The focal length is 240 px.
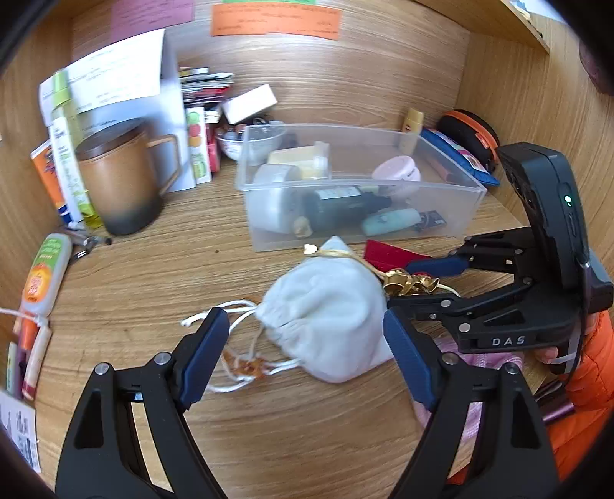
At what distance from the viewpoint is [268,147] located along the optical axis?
0.941ft

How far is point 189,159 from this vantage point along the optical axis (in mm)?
253

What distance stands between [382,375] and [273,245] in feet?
0.457

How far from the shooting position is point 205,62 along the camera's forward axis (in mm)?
248

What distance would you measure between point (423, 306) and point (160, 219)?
0.272m

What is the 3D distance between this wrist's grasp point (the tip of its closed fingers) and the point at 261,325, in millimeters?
49

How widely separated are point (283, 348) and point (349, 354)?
0.126ft

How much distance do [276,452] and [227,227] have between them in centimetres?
20.4

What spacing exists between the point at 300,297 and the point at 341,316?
0.087 ft

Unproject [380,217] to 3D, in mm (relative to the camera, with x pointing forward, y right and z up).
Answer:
(206, 66, 30)

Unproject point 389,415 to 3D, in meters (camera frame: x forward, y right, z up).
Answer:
(0.120, 0.053, -0.106)

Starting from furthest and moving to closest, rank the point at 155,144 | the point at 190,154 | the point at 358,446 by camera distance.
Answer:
the point at 190,154, the point at 155,144, the point at 358,446

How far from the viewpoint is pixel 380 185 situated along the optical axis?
0.175 m

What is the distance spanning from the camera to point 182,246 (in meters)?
0.209

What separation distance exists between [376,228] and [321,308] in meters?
0.118

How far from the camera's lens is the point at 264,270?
0.650 feet

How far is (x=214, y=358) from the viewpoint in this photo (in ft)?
0.288

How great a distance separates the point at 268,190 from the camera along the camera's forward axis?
16.2 centimetres

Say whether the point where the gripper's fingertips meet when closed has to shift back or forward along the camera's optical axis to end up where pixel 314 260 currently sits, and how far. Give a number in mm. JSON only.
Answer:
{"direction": "forward", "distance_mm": 25}

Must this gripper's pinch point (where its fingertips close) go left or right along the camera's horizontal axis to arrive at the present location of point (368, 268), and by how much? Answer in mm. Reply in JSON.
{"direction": "right", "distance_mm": 43}

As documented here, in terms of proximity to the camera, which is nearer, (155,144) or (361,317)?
(361,317)

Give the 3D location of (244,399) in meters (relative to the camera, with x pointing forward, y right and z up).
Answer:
(0.123, -0.039, -0.093)

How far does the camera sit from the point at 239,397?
0.124m

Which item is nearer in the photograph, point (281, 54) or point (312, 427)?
point (312, 427)

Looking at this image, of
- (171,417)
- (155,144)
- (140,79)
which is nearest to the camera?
(171,417)

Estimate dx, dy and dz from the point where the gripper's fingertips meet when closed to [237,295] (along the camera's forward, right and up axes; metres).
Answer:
(0.048, -0.055, 0.000)

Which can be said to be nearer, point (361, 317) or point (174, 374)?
point (174, 374)
